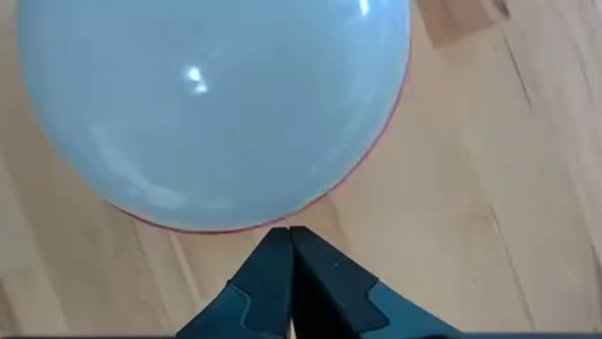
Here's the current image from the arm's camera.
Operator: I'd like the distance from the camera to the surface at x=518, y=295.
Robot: approximately 27.4 cm
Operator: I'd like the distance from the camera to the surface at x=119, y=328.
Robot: approximately 27.4 cm
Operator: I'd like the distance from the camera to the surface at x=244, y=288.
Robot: approximately 7.2 cm
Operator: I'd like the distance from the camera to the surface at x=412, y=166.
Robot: approximately 27.1 cm
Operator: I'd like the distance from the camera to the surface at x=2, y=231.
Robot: approximately 27.2 cm
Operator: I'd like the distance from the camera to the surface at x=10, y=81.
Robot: approximately 26.9 cm
